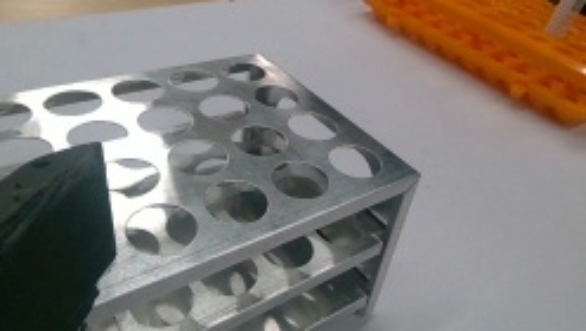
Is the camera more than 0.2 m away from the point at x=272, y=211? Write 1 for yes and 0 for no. 0
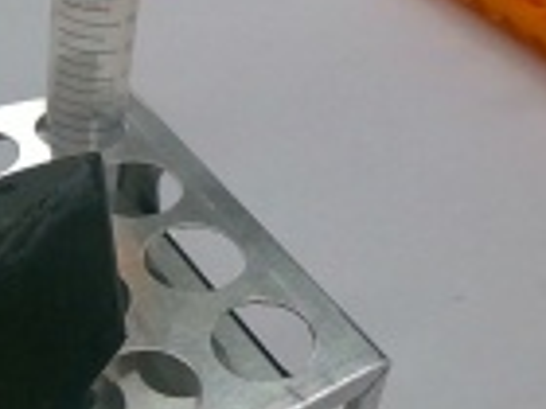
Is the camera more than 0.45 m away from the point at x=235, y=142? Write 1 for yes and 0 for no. 0
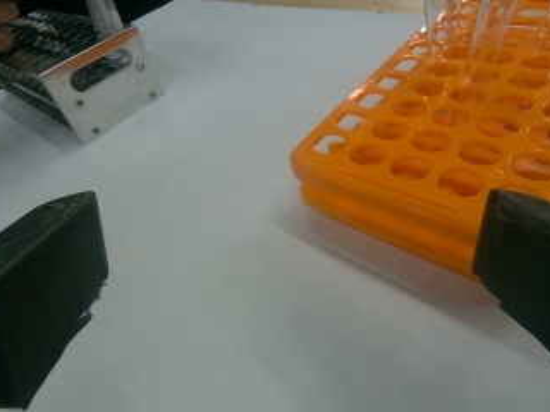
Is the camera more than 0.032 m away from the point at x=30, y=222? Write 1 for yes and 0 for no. 1
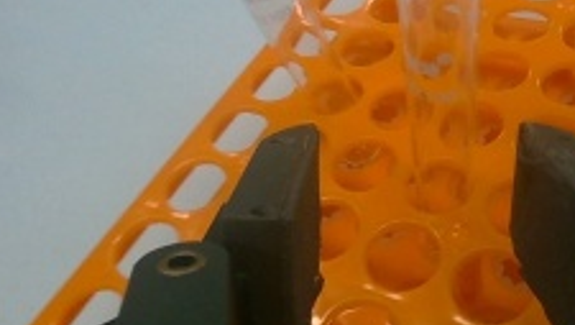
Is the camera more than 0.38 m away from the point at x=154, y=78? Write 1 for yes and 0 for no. 0
